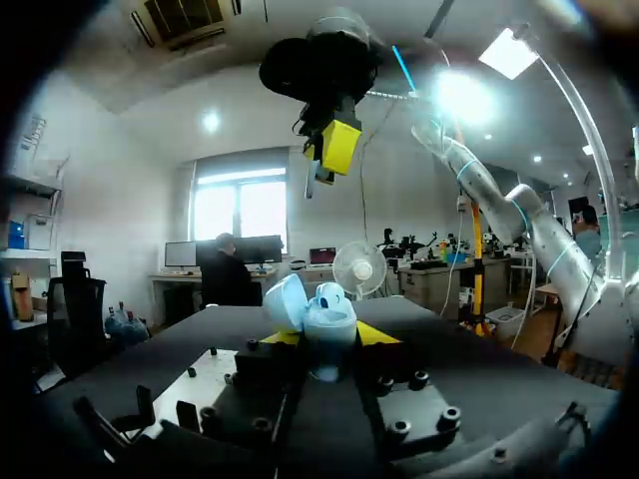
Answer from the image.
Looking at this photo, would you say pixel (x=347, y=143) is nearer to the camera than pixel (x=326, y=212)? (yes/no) Yes
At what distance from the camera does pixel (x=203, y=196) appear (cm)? 276 centimeters
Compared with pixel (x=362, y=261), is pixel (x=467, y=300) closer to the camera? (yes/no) No
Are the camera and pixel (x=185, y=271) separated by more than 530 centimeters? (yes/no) No
